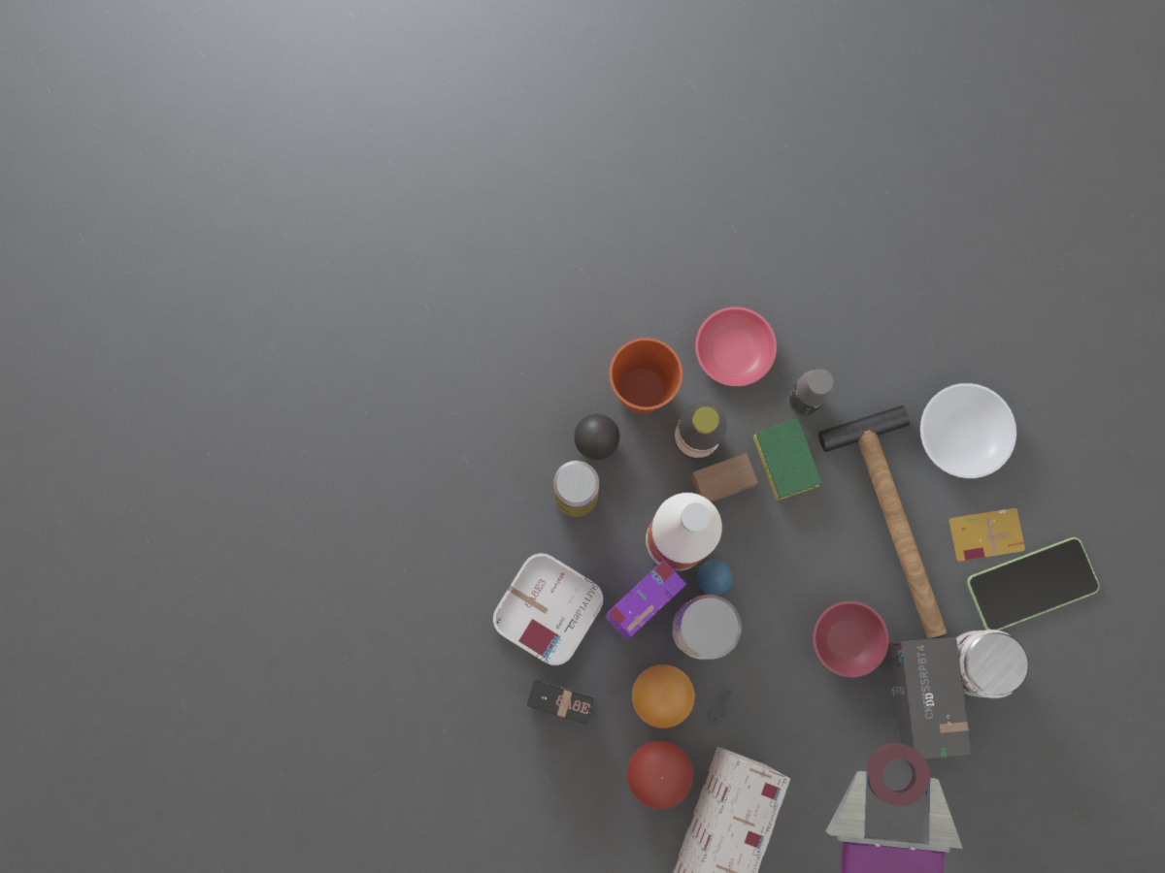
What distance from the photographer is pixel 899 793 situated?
1.411m

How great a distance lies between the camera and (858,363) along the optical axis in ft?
6.064

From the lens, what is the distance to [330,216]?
1875mm

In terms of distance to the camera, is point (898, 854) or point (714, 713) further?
point (714, 713)

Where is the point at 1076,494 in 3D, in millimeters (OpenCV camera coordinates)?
(614, 72, 1824)

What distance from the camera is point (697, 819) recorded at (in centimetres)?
170.4

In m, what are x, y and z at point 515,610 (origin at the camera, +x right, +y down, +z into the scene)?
(-0.081, 0.213, 1.797)

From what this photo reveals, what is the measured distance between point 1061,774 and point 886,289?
0.632 metres

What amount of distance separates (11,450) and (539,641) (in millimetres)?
700

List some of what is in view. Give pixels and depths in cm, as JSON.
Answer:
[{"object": "bottle", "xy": [683, 531], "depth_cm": 155.3}, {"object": "box", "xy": [645, 599], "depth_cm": 162.2}]

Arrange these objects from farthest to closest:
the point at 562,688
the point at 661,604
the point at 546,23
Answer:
1. the point at 546,23
2. the point at 562,688
3. the point at 661,604

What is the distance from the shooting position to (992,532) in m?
1.816

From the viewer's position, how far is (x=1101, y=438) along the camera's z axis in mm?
1835

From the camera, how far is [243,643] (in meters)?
1.793

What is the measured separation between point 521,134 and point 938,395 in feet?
2.048

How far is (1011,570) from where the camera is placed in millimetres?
1801

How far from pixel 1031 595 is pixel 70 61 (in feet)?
4.585

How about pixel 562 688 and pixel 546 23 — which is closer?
pixel 562 688
